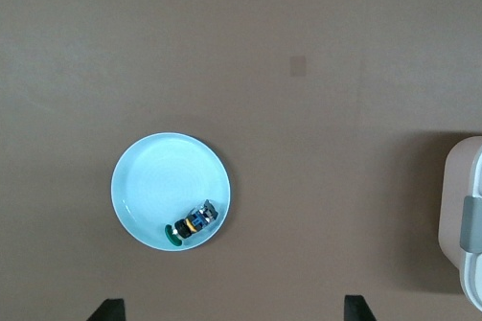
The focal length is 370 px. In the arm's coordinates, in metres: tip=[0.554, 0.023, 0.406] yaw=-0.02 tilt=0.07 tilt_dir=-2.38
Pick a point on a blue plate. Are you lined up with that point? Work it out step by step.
Blue plate: at (167, 173)
Spot straight below the gripper: (266, 168)
Offset right in the picture ≈ -0.156 m
Offset up in the picture ≈ -0.007 m
Picture right, in the arm's axes = (cos(yaw), sin(yaw)) = (cos(-0.02), sin(-0.02)) = (1.000, -0.020)
Picture up, in the arm's axes = (-sin(yaw), cos(yaw)) = (0.020, 1.000)
Move = offset right · picture right + offset up · picture up = -0.156 · (1.000, -0.020) + (-0.007) · (0.020, 1.000) = (-0.156, -0.004) m
Target = tip + move = (0.554, 0.023) + (-0.156, -0.004) = (0.398, 0.019) m
Distance to move = √((-0.156)² + (-0.004)²) = 0.156 m
Lined up (within 0.02 m)? 0.156 ≥ 0.02, so no
